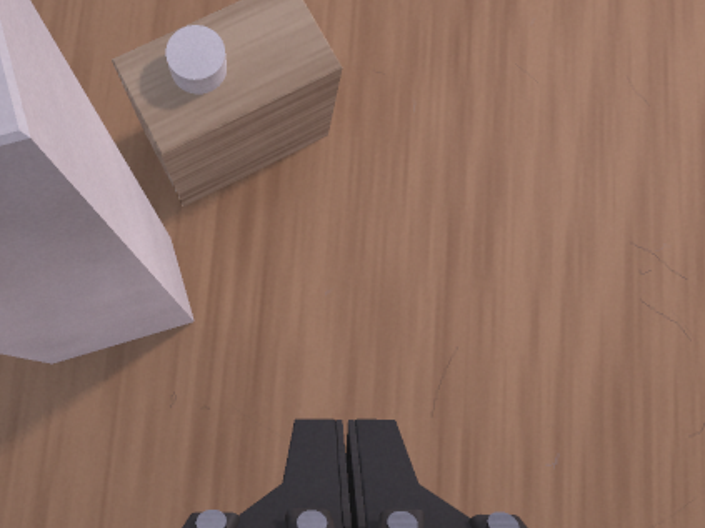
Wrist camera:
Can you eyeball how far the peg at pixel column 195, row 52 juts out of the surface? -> 0.9 centimetres
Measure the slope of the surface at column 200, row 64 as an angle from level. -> 0 degrees
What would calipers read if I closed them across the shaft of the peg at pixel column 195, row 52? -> 1.7 centimetres
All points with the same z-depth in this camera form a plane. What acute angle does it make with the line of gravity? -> 76 degrees
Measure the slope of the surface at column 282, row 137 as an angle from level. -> 90 degrees
